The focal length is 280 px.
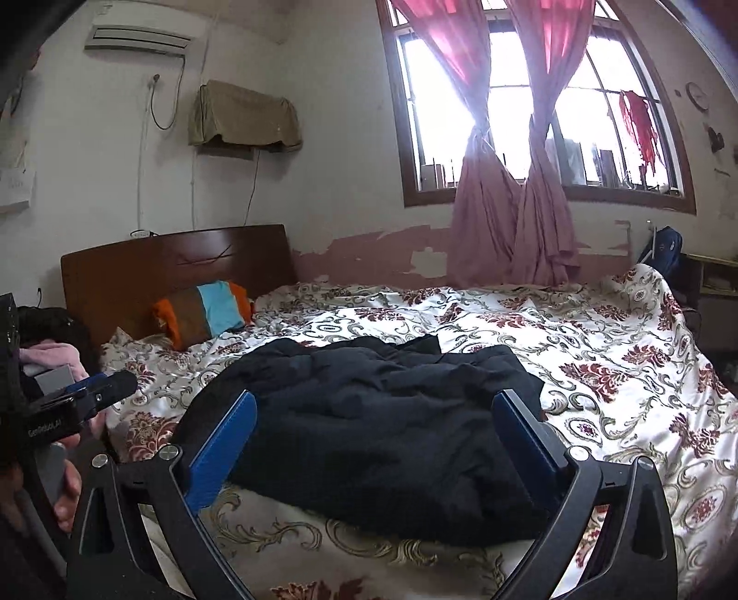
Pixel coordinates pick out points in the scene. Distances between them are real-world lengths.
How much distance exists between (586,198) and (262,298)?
73.57 inches

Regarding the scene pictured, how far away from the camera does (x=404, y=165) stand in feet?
4.794

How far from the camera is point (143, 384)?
64.6cm

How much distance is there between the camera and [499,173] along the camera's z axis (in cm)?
120.1

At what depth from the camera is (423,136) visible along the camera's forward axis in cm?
140.1

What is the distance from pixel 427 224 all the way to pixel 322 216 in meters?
0.712

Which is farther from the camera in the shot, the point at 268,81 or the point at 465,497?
the point at 268,81

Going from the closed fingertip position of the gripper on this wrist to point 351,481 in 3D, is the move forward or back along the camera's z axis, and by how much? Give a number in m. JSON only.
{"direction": "forward", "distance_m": 0.093}

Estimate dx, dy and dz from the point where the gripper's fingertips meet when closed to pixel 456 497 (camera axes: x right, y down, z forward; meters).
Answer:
(0.069, 0.122, 0.065)

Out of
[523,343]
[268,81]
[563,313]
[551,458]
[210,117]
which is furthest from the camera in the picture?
[268,81]

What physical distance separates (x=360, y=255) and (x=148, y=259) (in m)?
1.210

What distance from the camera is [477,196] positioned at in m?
1.266

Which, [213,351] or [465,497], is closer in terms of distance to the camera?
[465,497]

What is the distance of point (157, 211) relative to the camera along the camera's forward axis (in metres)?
1.112

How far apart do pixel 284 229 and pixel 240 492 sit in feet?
6.251

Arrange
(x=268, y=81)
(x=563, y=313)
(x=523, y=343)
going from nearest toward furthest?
(x=523, y=343) < (x=563, y=313) < (x=268, y=81)

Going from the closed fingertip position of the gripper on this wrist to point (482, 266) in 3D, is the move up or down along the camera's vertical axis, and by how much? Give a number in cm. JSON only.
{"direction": "up", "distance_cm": 25.6}

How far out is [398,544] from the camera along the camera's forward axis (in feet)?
0.653

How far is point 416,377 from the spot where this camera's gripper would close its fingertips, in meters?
0.227

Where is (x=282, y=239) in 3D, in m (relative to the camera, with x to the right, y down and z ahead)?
(-0.631, -0.492, 1.875)

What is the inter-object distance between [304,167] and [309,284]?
82.6 centimetres

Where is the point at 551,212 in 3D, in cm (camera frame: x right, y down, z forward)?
(85.3, -46.4, 110.7)

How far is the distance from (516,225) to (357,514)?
136.5 cm

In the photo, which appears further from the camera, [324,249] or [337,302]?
[324,249]

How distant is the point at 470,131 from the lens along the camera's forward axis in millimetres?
1261

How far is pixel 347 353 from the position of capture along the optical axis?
402 mm

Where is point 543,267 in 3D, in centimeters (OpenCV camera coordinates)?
(81.4, -20.3, 117.6)
